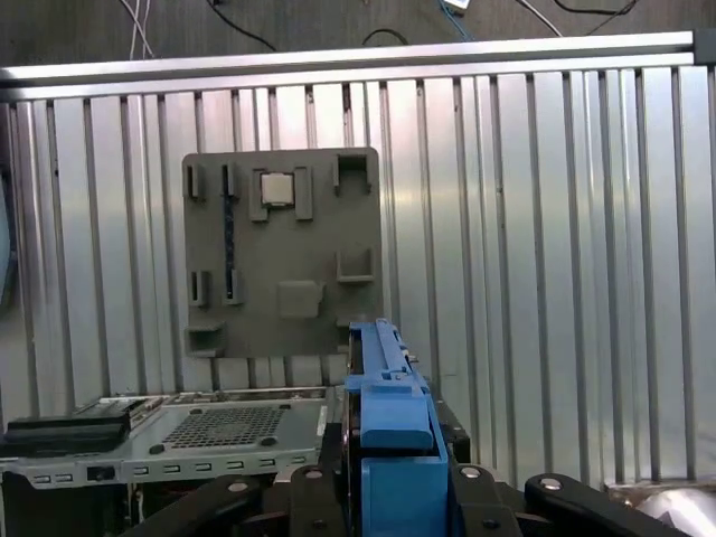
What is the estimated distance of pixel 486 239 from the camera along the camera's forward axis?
1.583ft

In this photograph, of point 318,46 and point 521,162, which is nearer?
point 521,162

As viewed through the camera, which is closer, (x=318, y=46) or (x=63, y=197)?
(x=63, y=197)

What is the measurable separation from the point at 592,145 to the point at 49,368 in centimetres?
64.0

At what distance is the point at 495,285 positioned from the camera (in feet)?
1.58

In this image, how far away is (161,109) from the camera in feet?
1.56

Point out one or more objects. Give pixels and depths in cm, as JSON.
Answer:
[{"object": "grey fixture plate", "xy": [281, 251], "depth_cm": 46.8}, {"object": "small square chip", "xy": [276, 189], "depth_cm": 46.7}]

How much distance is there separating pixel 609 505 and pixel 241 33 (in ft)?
4.86

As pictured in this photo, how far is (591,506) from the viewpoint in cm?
10.4

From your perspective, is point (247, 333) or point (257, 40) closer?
point (247, 333)

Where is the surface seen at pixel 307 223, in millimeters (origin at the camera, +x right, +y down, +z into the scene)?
(-51, -53, 467)

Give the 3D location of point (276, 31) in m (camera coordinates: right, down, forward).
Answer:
(-0.232, -0.716, 1.306)

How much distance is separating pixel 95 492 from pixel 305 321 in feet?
0.92

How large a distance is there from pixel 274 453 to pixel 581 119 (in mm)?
458

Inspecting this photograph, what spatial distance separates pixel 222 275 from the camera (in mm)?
469

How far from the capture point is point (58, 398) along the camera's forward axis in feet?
1.57

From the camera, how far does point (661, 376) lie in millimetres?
486

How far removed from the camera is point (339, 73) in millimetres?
473
